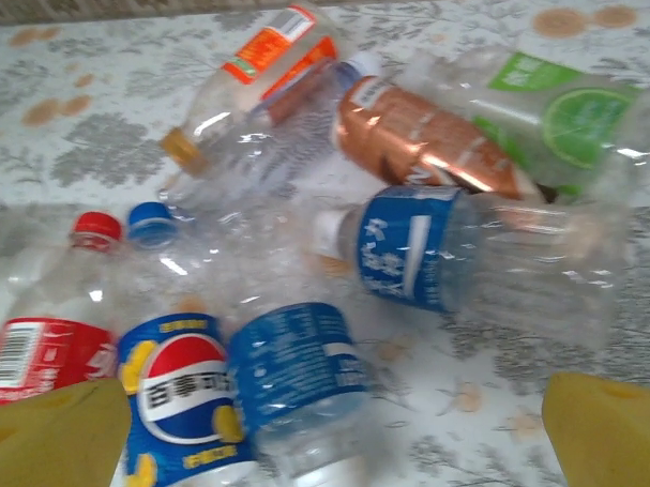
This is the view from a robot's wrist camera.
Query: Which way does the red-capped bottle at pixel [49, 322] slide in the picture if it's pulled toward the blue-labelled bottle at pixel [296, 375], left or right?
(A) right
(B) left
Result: A
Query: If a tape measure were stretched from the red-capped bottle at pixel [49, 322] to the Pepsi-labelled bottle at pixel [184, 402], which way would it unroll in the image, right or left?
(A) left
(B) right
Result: B
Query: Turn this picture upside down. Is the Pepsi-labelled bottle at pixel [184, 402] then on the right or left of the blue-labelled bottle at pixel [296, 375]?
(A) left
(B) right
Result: B
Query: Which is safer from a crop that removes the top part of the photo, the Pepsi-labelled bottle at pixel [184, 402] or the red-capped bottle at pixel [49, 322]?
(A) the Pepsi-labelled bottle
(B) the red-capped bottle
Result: A
